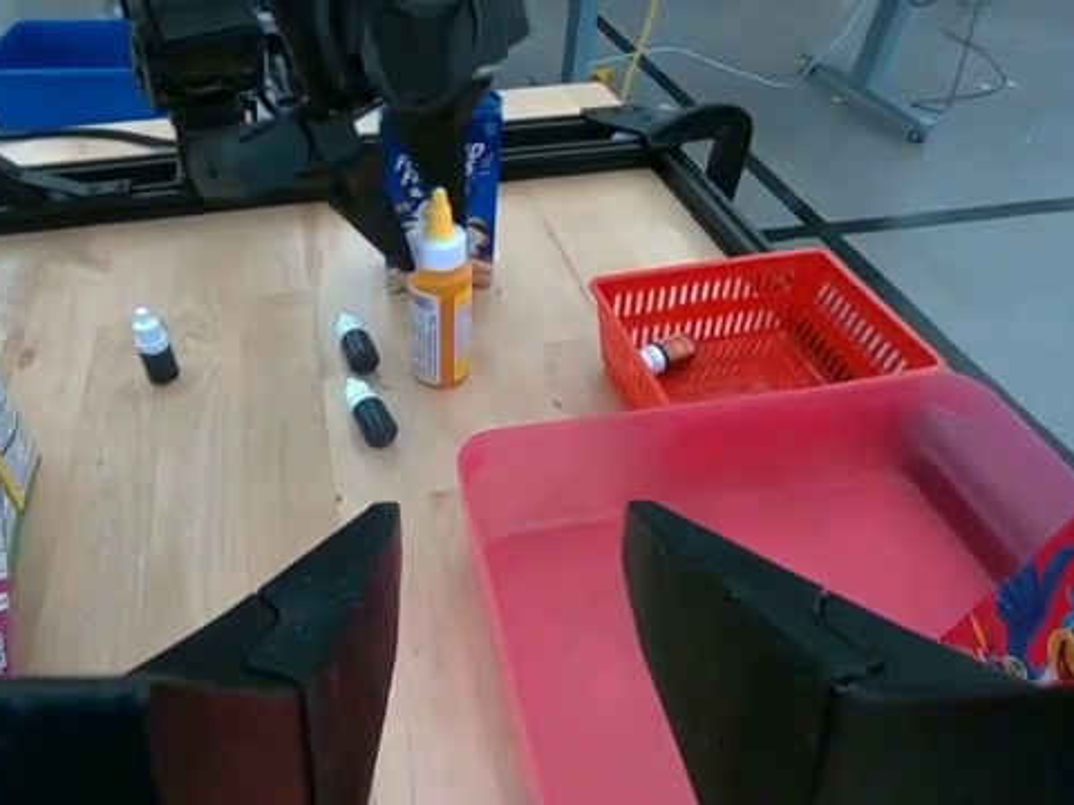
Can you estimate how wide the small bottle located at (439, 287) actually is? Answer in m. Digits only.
0.034
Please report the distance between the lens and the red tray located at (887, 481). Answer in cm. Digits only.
37.4
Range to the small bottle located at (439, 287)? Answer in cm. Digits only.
38.1
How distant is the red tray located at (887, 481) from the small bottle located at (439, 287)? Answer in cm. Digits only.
25.4
